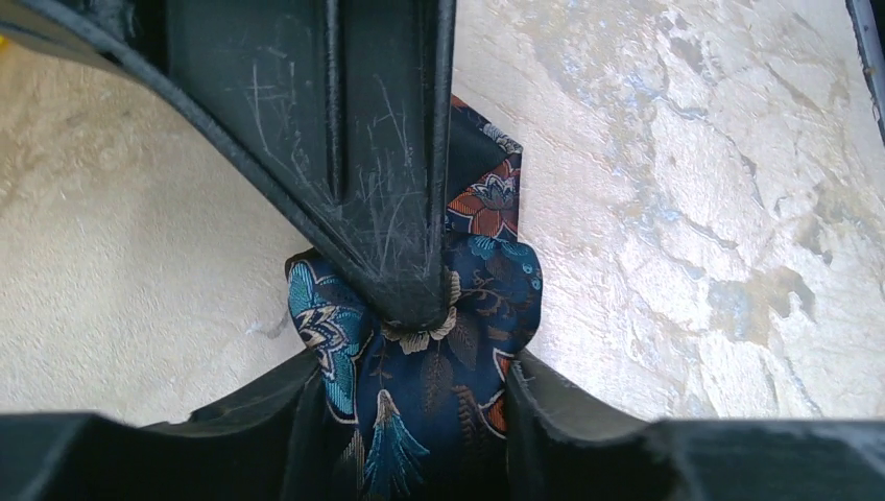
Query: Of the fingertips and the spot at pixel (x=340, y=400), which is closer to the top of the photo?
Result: the fingertips
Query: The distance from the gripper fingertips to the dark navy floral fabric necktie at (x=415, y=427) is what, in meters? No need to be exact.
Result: 0.05
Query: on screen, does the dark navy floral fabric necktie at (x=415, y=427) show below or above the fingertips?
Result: below
